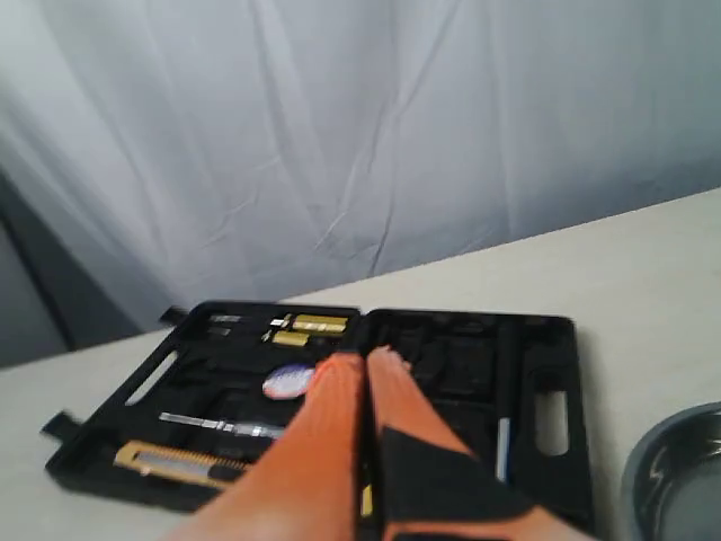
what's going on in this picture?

orange gripper fingers are reaching over an open black case with some tools in it, on a pale table in front of a light grey curtain, with part of a dark round container at the right edge.

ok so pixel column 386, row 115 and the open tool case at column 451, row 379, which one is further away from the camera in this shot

pixel column 386, row 115

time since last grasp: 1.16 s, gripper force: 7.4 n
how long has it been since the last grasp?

it's been 1.16 s since the last grasp.

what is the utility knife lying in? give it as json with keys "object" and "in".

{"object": "utility knife", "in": "black case"}

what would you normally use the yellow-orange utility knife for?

it's normally used for cutting things like cardboard, tape or paper.

